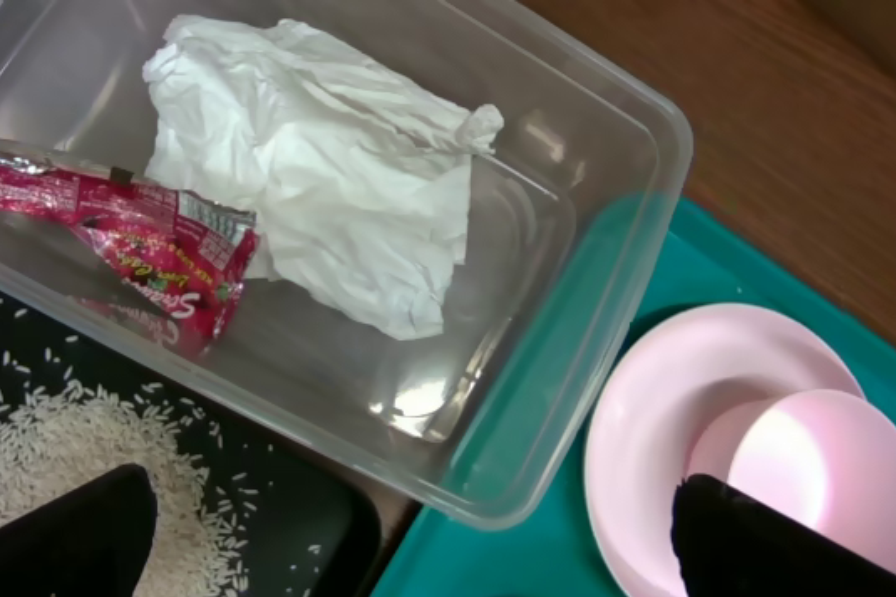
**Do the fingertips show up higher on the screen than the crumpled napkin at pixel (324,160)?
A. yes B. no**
B

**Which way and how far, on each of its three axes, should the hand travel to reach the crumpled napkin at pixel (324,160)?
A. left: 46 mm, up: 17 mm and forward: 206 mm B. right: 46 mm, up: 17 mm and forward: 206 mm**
A

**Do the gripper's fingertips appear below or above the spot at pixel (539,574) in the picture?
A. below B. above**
B

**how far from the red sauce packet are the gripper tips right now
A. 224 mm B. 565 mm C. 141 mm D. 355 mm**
A

